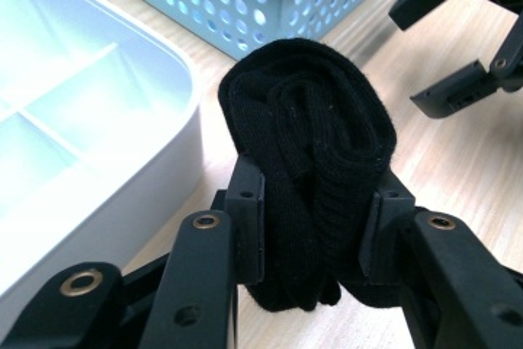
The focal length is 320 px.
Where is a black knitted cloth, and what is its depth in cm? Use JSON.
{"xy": [308, 122], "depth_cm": 8.7}
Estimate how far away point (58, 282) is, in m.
0.06
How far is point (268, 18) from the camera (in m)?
0.20
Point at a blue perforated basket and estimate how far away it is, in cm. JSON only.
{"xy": [238, 25], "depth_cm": 22.0}
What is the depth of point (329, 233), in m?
0.09
